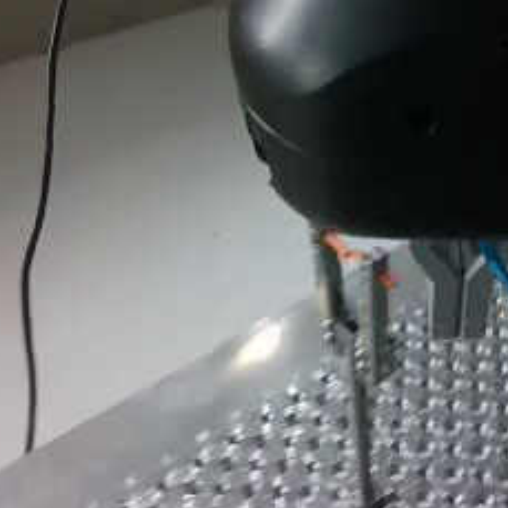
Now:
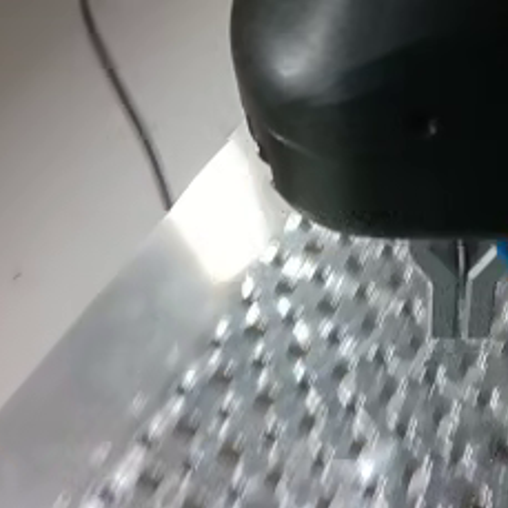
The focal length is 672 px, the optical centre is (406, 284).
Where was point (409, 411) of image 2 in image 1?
out of view
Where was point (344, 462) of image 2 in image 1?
out of view
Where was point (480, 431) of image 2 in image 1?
out of view
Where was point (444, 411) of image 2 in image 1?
out of view
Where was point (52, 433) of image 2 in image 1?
out of view
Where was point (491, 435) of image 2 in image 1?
out of view
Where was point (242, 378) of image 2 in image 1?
out of view
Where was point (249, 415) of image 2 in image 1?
out of view
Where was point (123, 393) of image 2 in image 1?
out of view
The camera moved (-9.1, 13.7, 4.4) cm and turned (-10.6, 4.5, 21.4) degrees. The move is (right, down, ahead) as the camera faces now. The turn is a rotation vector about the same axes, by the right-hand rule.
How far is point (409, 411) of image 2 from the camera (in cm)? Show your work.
In image 1: out of view, so can't triangulate
Estimated depth ≈ 22.4 cm
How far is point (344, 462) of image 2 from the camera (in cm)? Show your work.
In image 1: out of view, so can't triangulate
Estimated depth ≈ 21.8 cm
